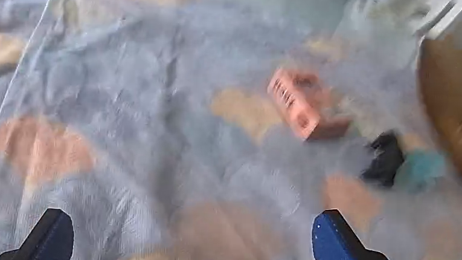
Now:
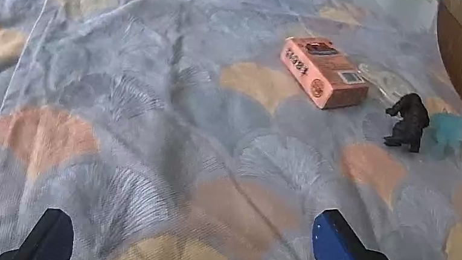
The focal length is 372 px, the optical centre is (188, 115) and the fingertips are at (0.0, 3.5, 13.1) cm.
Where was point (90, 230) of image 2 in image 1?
[87, 245]
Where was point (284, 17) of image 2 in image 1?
[272, 46]
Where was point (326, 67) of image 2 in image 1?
[311, 100]
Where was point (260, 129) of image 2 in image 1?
[248, 156]
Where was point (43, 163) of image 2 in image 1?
[40, 175]
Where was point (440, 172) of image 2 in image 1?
[413, 206]
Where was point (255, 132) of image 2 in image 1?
[243, 159]
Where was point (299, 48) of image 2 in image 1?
[287, 80]
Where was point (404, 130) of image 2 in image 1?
[381, 165]
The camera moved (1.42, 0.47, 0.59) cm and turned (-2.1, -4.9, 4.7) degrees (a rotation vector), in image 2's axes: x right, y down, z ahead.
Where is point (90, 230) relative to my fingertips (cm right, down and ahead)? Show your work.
In image 1: (87, 245)
Lens distortion: noticeable, but triangulation still works here
Without the rotation = (87, 245) rotated by (2.1, 4.9, -4.7) degrees = (131, 234)
Parallax in x = 131 - 90 = 41 px
Pixels from centre = 131 - 188 = -57 px
Depth = (focal length × move right - pixels from centre × move ahead) / parallax = (372 × 1.42 - (-57) × 0.59) / 41 = (528.24 - (-33.63)) / 41 = 561.87 / 41 = 13.7 cm
Right of the camera ≈ -3.8 cm
Down from the camera ≈ 4.5 cm
From the fingertips = (right, down, depth) - fingertips = (-3.8, 4.5, 13.7) - (0.0, 3.5, 13.1) = (-3.8, 1.0, 0.6) cm
If I closed now, would that point be between the fingertips? maybe
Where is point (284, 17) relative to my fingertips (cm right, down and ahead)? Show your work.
In image 1: (272, 46)
Lens distortion: too large to triangulate
Estimated depth ≈ 31.4 cm
Right of the camera ≈ 8.5 cm
Down from the camera ≈ -8.6 cm
From the fingertips = (right, down, depth) - fingertips = (8.5, -8.6, 31.4) - (0.0, 3.5, 13.1) = (8.5, -12.1, 18.3) cm
If I closed now, would that point be between the fingertips? no
